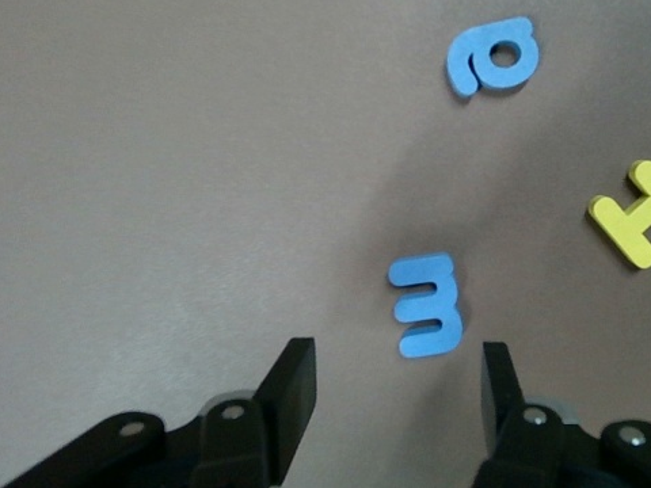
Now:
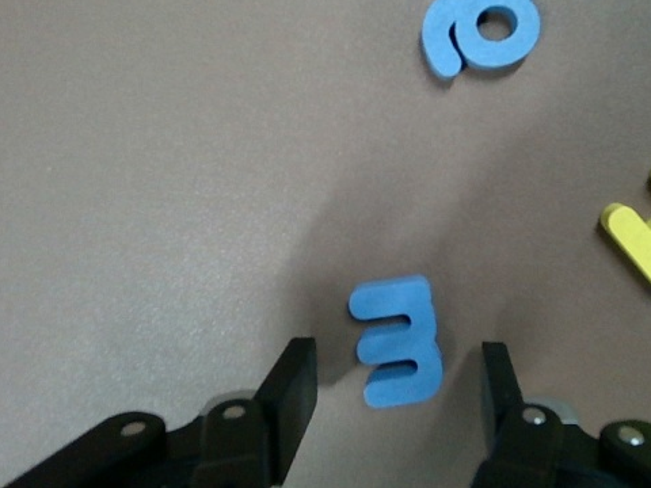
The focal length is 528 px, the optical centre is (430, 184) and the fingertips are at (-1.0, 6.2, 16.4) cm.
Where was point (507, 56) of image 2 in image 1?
[513, 79]
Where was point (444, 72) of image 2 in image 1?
[464, 91]
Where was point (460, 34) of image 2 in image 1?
[476, 62]
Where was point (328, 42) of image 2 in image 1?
[372, 68]
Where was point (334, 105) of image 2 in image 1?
[376, 116]
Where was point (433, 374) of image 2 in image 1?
[454, 331]
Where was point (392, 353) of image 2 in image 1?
[422, 313]
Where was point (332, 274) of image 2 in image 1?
[375, 250]
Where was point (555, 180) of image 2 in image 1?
[551, 177]
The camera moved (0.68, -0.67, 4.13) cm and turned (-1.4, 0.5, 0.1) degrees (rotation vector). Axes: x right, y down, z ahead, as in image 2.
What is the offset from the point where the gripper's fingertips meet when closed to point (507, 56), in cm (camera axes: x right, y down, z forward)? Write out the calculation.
Match in image 1: (513, 79)
Lens distortion: small, but there's too little parallax to triangulate reliably
Depth by eye: about 14.7 cm
Right of the camera = (x - centre x) * depth / focal length = (507 - 430) * 14.7 / 528 = 2.1 cm
Down from the camera = (y - centre y) * depth / focal length = (56 - 184) * 14.7 / 528 = -3.6 cm
Offset = (right, down, depth) - fingertips = (2.1, -3.6, 14.7) - (-1.0, 6.2, 16.4) = (3.1, -9.8, -1.7) cm
Would the fingertips close on that exact spot? no
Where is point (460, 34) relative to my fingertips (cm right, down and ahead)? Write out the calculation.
Match in image 1: (476, 62)
Lens distortion: small
Without the rotation = (476, 62) rotated by (1.4, -0.5, -0.1) degrees = (471, 48)
Shift in y = 48 - 34 = 14 px
Pixels from centre = 48 - 184 = -136 px
Depth = (focal length * move down - pixels from centre * move ahead) / shift = (528 * (-0.67) - (-136) * 4.13) / 14 = (-353.76 - (-561.68)) / 14 = 207.92 / 14 = 14.9 cm
Right of the camera = (x - centre x) * depth / focal length = (460 - 430) * 14.9 / 528 = 0.8 cm
Down from the camera = (y - centre y) * depth / focal length = (34 - 184) * 14.9 / 528 = -4.2 cm
Offset = (right, down, depth) - fingertips = (0.8, -4.2, 14.9) - (-1.0, 6.2, 16.4) = (1.8, -10.4, -1.5) cm
Would the fingertips close on that exact spot? no
